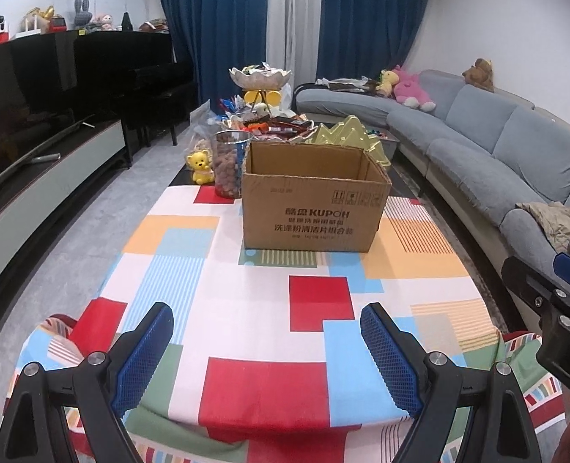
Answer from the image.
please estimate depth for pixel (x=204, y=32)
1. 386.4 centimeters
2. 204.4 centimeters
3. 108.2 centimeters

2

please estimate depth for pixel (x=250, y=68)
1. 71.0 centimeters
2. 108.0 centimeters

1

please estimate depth for pixel (x=62, y=108)
1. 56.4 centimeters
2. 107.2 centimeters

2

please estimate depth for pixel (x=292, y=84)
1. 250.6 centimeters
2. 395.0 centimeters
3. 159.0 centimeters

1

